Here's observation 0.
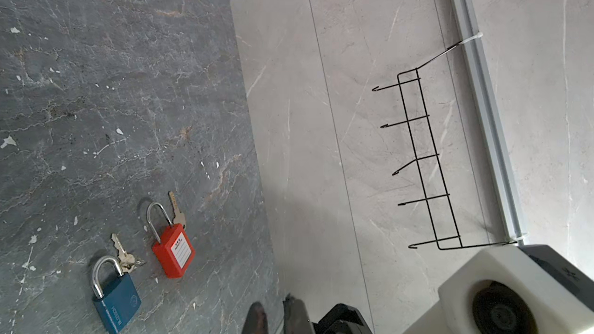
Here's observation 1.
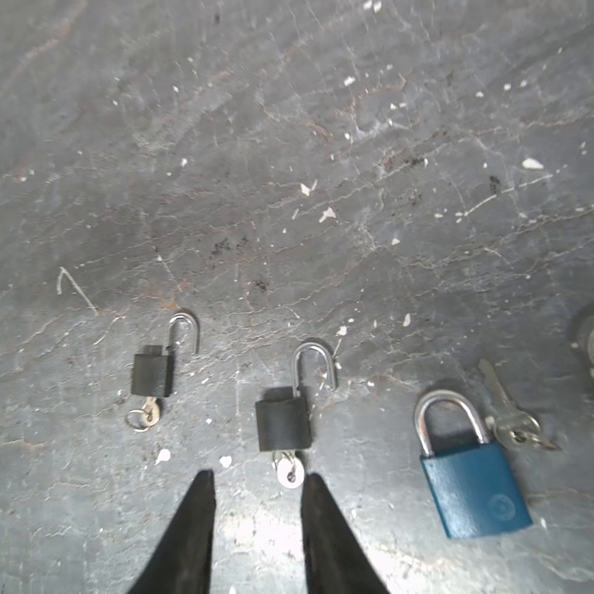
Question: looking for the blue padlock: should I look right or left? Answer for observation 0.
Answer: left

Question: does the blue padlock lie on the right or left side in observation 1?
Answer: right

